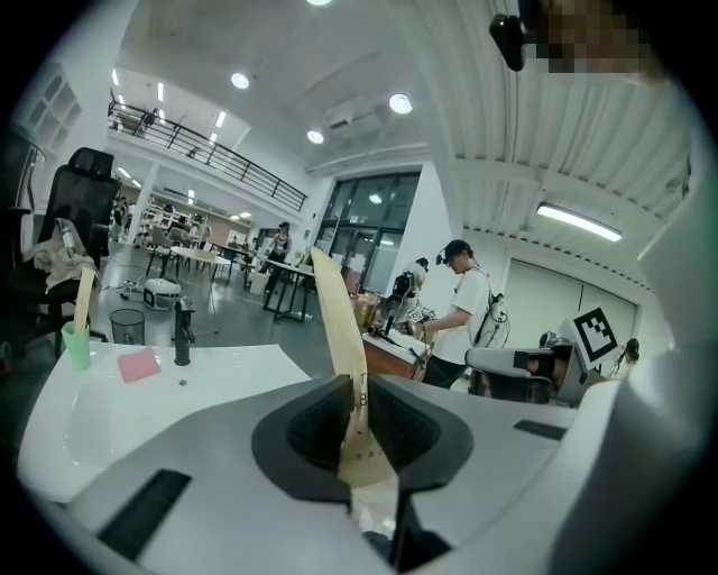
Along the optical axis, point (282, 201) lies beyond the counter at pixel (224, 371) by 581 cm.
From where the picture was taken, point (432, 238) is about 388 cm away.
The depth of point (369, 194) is 581 cm.
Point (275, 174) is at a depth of 585 cm.
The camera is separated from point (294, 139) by 521 cm.
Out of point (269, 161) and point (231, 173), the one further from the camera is point (269, 161).
